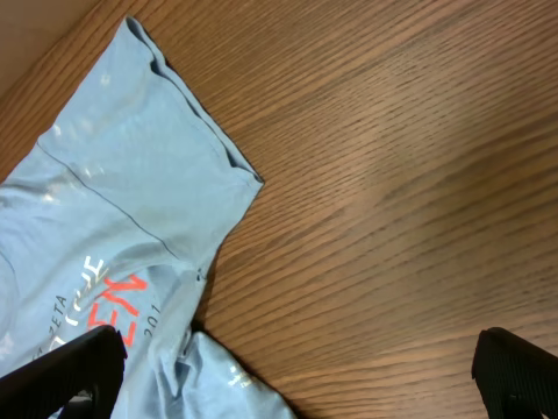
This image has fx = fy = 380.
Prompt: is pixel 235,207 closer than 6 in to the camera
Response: no

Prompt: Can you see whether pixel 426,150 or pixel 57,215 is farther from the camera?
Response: pixel 57,215

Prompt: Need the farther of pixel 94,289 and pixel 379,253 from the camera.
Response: pixel 94,289

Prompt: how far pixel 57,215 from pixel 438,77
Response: 15.5 in

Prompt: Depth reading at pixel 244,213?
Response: 12.7 in

